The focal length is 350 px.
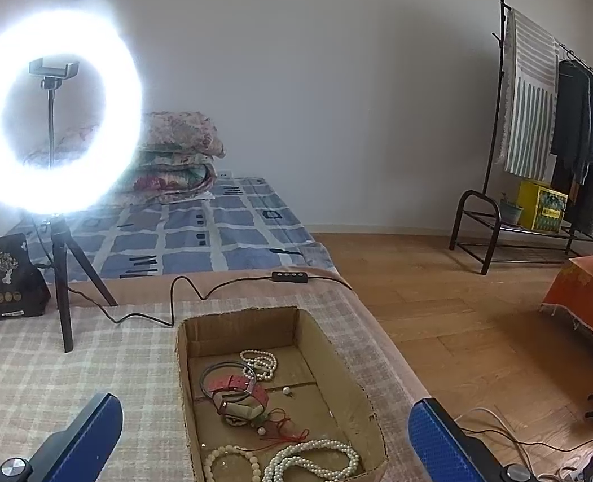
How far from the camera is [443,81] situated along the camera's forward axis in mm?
1784

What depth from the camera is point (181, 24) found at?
4.469 ft

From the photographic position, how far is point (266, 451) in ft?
1.001

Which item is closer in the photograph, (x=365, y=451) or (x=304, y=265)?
(x=365, y=451)

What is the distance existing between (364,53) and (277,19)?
18.87 inches

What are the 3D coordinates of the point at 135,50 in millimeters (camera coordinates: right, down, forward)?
(-718, -937, 1344)

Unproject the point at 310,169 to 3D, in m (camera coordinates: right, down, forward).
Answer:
(0.077, -0.379, 1.806)

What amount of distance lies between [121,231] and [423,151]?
1.684 metres

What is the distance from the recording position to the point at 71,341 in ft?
1.395

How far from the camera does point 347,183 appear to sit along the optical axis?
1888 mm

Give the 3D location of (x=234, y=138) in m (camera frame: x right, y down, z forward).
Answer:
(-0.291, -0.511, 1.648)

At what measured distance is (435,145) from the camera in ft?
6.321

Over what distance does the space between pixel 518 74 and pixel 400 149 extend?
0.860 meters

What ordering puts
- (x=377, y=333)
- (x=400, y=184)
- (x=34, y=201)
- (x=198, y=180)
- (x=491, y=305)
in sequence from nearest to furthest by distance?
1. (x=34, y=201)
2. (x=377, y=333)
3. (x=198, y=180)
4. (x=491, y=305)
5. (x=400, y=184)

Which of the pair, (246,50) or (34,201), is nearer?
(34,201)

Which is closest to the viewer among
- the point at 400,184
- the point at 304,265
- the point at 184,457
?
the point at 184,457

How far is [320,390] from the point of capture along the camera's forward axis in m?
0.398

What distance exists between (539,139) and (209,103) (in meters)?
1.831

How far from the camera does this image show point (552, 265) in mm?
1957

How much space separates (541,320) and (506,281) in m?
0.373

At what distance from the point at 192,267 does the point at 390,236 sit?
152.8 cm

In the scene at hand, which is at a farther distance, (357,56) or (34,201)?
(357,56)

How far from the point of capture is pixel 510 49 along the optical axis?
140.1 centimetres
